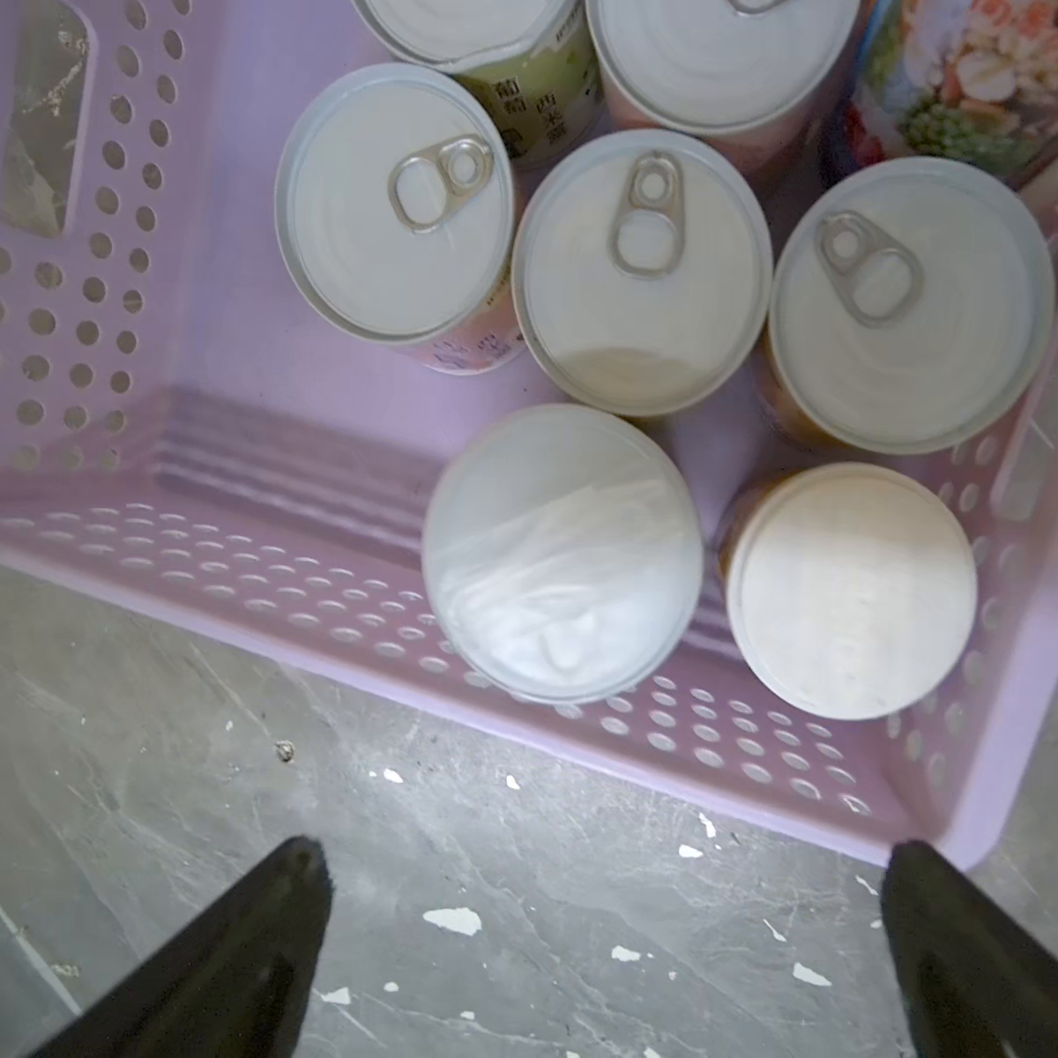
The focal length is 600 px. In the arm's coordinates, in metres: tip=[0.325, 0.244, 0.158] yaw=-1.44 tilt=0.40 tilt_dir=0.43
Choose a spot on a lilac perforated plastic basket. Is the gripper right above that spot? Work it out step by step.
Lilac perforated plastic basket: at (198, 468)
Going straight down, the gripper lands at: (641, 628)
Error right in the picture ~ -0.197 m
Error up in the picture ~ 0.061 m
Picture right, in the arm's axes = (cos(yaw), sin(yaw)) = (cos(-1.44), sin(-1.44)) = (0.130, -0.991)
Picture up, in the arm's axes = (-sin(yaw), cos(yaw)) = (0.991, 0.130)
Move = error right * picture right + error up * picture up = -0.197 * (0.130, -0.991) + 0.061 * (0.991, 0.130) = (0.035, 0.203) m
New position = tip + move = (0.325, 0.244) + (0.035, 0.203) = (0.360, 0.447) m
Distance to move = sqrt(0.035**2 + 0.203**2) = 0.206 m
Lined up (within 0.02 m)? 0.206 >= 0.02, so no
